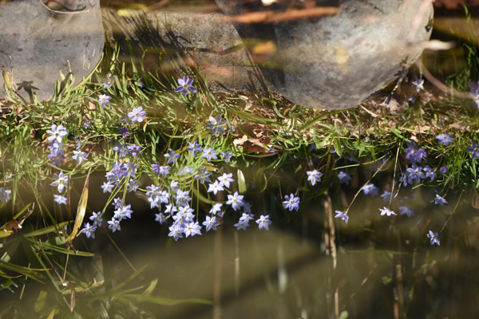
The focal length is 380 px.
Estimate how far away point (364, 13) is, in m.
0.52
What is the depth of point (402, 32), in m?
0.54
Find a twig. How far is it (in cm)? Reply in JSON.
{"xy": [441, 84], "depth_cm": 61.8}
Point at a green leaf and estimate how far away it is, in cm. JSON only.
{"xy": [80, 210], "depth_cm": 71.4}
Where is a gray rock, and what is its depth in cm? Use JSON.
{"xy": [186, 46], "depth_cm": 70.1}
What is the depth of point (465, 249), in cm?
83.6
